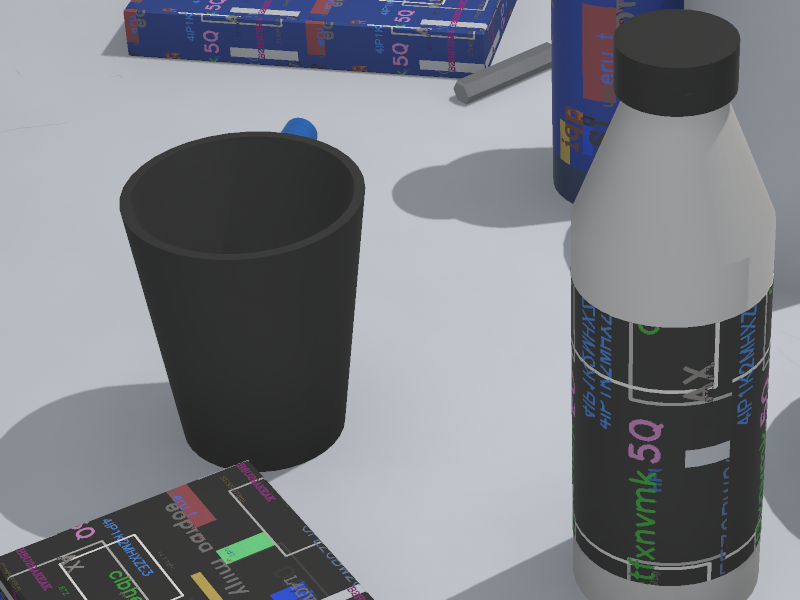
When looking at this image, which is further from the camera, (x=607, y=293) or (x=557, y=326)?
(x=557, y=326)

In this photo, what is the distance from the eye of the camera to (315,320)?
2.197ft

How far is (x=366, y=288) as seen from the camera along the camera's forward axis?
0.778 metres

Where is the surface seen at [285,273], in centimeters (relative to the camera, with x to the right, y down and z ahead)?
(-3.1, -0.7, 65.2)

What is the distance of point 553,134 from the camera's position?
815mm

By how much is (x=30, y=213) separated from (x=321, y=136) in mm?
110

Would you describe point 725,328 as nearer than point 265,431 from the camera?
Yes

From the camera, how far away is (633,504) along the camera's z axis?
61.4 cm

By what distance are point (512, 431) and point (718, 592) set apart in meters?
0.101

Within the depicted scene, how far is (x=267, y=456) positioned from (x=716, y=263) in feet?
0.581

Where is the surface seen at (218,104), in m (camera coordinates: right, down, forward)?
(-0.068, -0.073, 0.886)

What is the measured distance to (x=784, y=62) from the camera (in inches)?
28.31

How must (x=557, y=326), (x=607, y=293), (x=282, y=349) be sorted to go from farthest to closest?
(x=557, y=326)
(x=282, y=349)
(x=607, y=293)

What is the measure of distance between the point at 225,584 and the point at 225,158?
0.474ft

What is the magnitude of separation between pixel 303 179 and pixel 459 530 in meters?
0.114

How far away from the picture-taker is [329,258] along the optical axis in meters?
0.660

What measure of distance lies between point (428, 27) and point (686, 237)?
1.090 feet

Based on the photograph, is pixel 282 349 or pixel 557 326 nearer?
pixel 282 349

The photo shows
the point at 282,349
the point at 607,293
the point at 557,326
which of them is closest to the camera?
the point at 607,293

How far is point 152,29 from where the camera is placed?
2.989 feet

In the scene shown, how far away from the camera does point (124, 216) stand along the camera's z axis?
2.188 ft

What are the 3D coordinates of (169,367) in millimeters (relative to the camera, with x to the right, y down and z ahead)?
(-67, 20, 690)

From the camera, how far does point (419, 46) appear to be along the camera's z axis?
889mm
